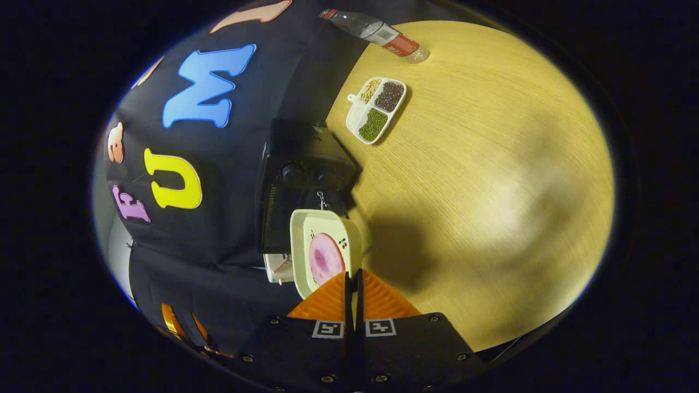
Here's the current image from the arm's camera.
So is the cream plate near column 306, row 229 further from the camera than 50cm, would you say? no
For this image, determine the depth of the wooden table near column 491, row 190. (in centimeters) 14.2cm
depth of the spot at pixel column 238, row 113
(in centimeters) 39.1cm
